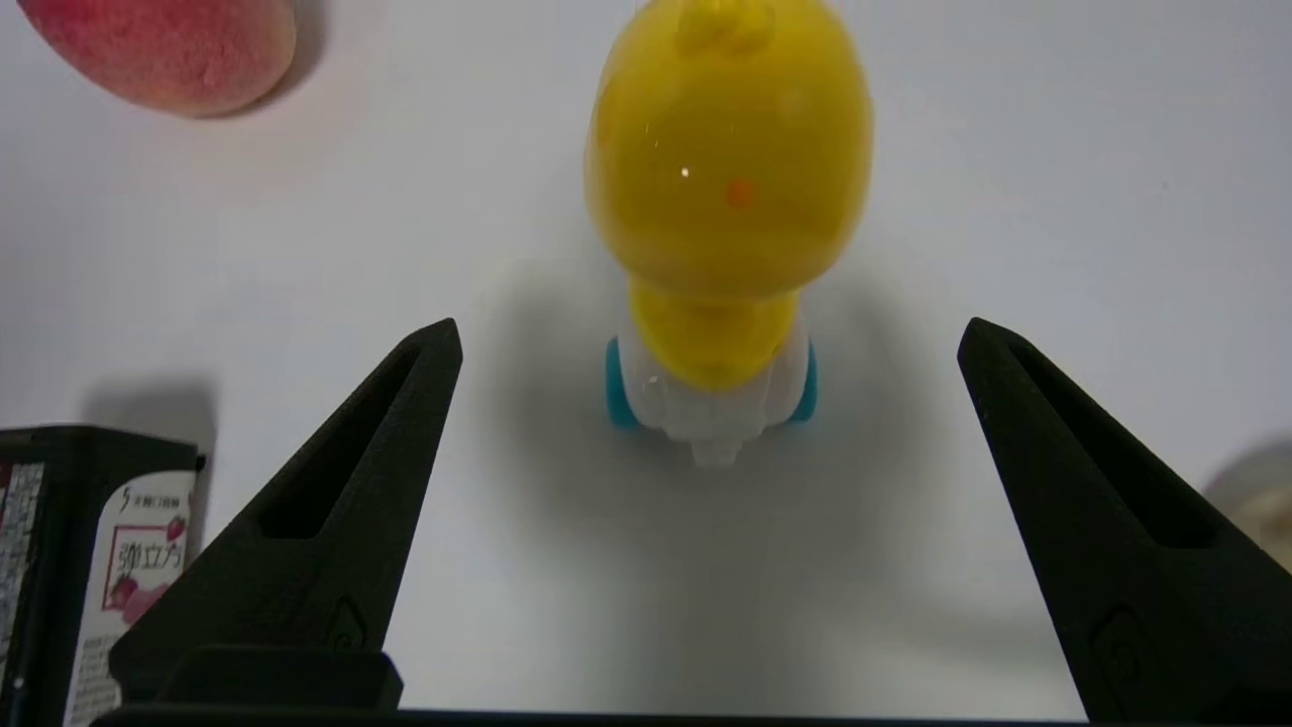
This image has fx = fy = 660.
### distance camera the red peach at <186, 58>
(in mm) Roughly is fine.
197 mm

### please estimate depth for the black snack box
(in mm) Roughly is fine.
151 mm

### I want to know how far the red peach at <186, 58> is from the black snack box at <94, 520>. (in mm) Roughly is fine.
138 mm

